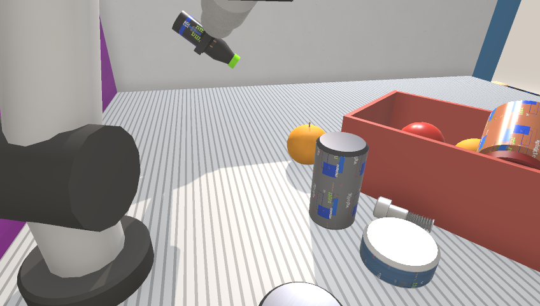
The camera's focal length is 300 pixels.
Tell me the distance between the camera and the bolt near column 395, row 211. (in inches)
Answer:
16.2 inches
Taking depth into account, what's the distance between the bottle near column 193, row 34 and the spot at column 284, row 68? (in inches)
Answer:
19.2 inches
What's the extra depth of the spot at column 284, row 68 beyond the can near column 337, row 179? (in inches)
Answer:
26.3 inches
